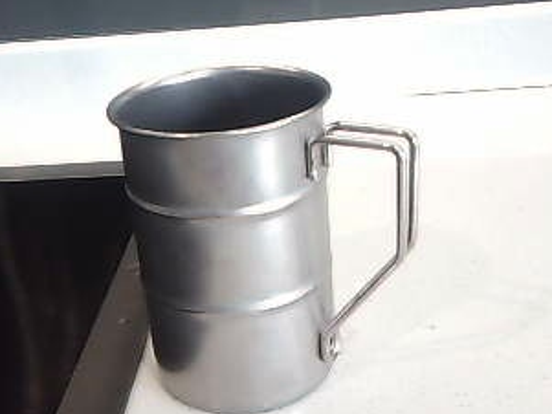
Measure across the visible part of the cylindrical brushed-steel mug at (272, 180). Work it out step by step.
Actual size ≈ 11.9 cm
Endpoints: (250, 66), (313, 387)
Apparent size = √((313 - 250)² + (387 - 66)²) = 327 px
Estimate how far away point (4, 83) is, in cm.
62.1
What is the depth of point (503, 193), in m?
0.44
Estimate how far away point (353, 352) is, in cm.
32.1
